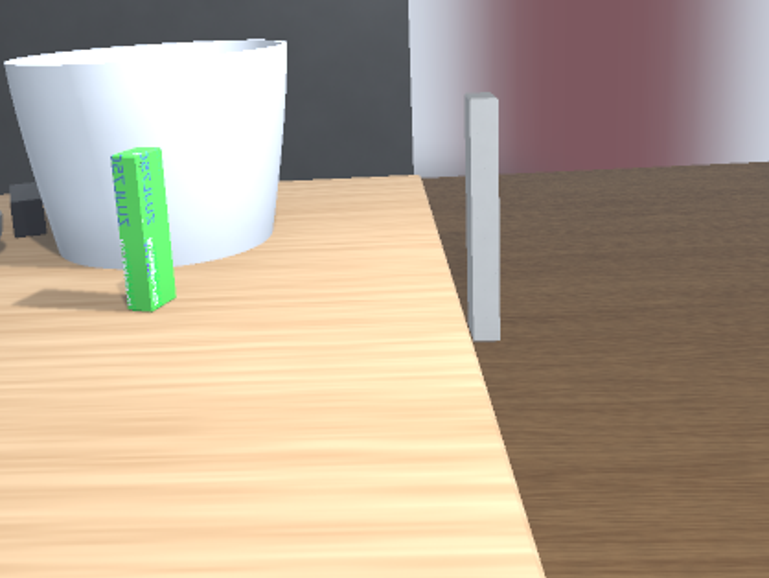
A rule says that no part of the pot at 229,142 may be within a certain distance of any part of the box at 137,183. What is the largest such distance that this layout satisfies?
roughly 38 millimetres
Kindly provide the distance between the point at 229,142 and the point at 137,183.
roughly 92 millimetres
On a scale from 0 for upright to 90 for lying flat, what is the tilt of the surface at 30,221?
roughly 0 deg
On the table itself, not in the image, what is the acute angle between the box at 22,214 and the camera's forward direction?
roughly 21 deg
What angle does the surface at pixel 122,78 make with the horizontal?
roughly 86 deg
